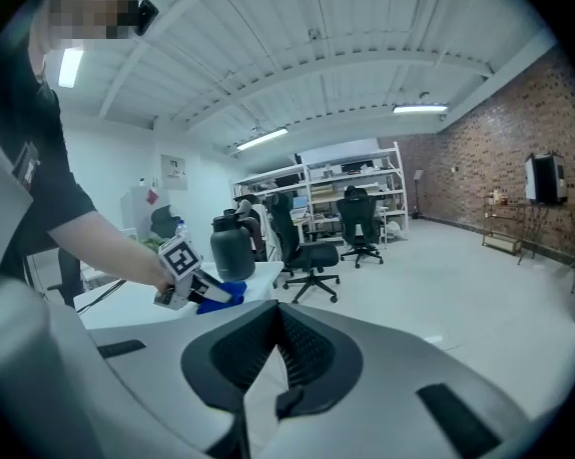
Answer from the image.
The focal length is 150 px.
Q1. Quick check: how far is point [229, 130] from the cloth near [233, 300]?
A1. Close to 3.81 meters.

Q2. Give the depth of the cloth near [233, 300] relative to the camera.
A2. 0.35 meters from the camera.

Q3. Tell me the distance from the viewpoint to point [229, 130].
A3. It's roughly 2.98 meters from the lens.

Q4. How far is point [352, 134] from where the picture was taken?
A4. Roughly 3.23 meters.

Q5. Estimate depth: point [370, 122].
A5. Close to 2.98 meters.

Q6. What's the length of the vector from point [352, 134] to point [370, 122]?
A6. It comes to 0.56 meters.

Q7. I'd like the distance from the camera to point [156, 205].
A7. About 1.56 meters.

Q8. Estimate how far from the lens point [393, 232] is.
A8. Estimated at 2.84 meters.

